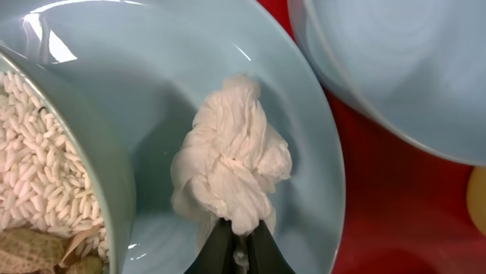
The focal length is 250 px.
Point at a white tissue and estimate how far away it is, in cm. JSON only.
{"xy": [231, 162], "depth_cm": 8.6}
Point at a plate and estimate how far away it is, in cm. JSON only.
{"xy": [147, 52], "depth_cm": 9.5}
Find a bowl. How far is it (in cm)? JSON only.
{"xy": [393, 52], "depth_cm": 10.3}
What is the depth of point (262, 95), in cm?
9.6
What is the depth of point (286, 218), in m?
0.105
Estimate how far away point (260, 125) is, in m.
0.086
